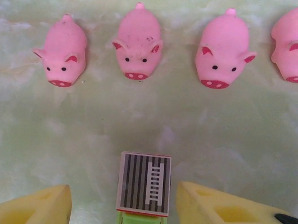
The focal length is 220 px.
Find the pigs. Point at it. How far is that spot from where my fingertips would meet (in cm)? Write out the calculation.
Where the fingertips would meet: at (123, 194), depth ≈ 9.3 cm
Pigs: at (137, 42), depth ≈ 14.1 cm
Ahead = object depth - fingertip depth = 14.1 - 9.3 = 4.8 cm
Right of the fingertips ≈ 1.0 cm
Down from the fingertips ≈ -7.9 cm
Straight-line distance = √(ahead² + right² + down²) = √(4.8² + 1.0² + (-7.9)²) = 9.3 cm
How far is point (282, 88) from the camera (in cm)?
14.7
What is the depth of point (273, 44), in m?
0.155
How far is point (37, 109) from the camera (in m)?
0.167
